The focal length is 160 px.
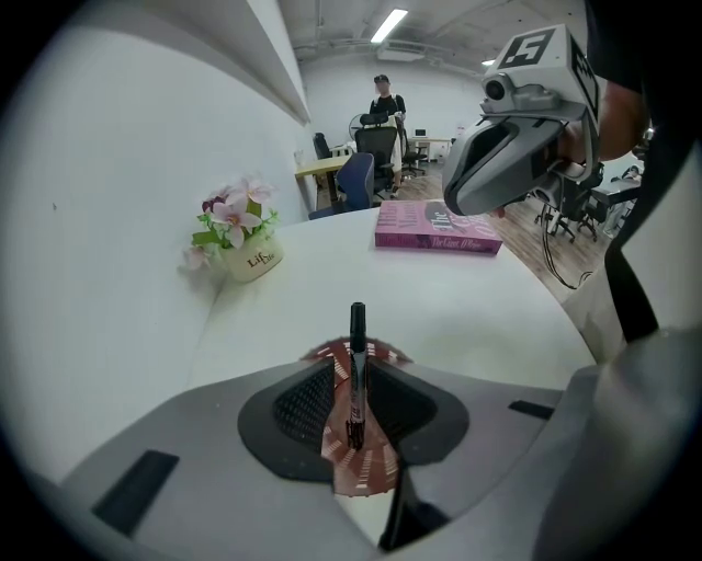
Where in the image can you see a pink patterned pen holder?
[355, 469]

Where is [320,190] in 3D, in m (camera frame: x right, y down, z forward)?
(-0.600, -1.840, 3.207)

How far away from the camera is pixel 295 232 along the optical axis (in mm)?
414

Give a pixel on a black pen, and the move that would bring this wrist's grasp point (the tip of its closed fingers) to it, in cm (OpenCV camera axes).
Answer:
[357,367], offset (-0.3, 0.7, -0.8)

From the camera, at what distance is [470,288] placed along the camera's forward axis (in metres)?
0.219

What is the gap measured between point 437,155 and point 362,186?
4.394 metres

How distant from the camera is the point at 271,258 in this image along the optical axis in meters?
0.307

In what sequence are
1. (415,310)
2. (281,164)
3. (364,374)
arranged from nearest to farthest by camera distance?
(364,374)
(415,310)
(281,164)

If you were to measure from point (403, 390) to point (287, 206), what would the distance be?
114.8 centimetres

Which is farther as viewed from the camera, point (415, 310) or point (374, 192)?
point (374, 192)

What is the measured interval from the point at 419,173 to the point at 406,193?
1.509 metres

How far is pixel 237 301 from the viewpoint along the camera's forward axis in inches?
10.54

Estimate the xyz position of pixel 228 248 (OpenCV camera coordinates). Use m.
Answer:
(-0.214, -0.052, 0.254)

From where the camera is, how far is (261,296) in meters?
0.270

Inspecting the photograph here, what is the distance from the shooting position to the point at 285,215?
92.4 cm

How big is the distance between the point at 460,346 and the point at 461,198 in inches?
6.39

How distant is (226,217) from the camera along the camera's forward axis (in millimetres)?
188

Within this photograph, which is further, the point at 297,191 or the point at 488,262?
the point at 297,191

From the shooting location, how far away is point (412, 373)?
76 millimetres
